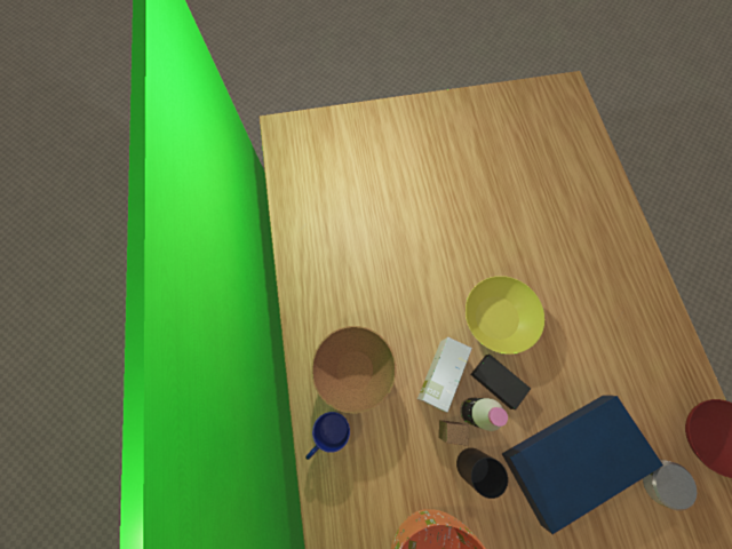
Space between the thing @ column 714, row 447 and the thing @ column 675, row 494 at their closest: 3.0 cm
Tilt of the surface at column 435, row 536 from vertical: 90°
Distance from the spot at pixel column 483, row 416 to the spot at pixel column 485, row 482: 17.1 cm
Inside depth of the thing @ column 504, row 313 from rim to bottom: 4.7 cm
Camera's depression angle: 73°
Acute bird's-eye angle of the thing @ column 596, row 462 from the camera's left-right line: 26°
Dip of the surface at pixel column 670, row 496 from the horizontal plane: 1°
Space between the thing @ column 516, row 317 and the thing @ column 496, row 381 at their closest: 1.3 cm
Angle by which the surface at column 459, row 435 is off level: 0°
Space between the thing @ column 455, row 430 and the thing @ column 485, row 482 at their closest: 2.1 cm
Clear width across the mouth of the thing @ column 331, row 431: 6.9 cm
